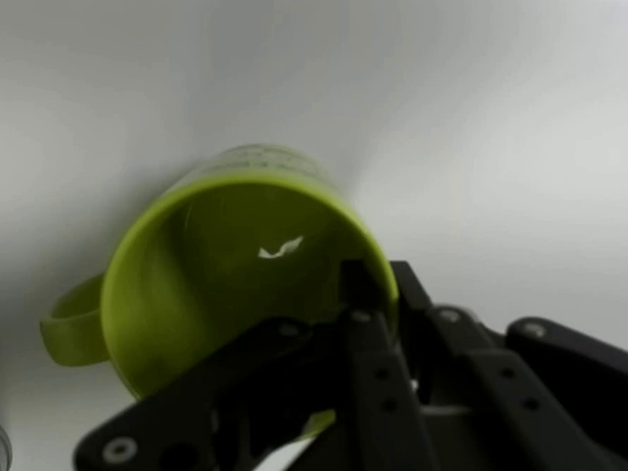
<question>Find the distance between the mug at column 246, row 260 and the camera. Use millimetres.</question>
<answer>240 mm</answer>
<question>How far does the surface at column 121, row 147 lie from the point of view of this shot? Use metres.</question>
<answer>0.254 m</answer>
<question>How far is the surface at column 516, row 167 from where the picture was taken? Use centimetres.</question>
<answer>26.2 cm</answer>
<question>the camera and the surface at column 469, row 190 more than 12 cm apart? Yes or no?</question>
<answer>Yes</answer>
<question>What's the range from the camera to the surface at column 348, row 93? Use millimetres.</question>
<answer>251 mm</answer>
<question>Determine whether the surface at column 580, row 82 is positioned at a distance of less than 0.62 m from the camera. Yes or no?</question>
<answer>Yes</answer>
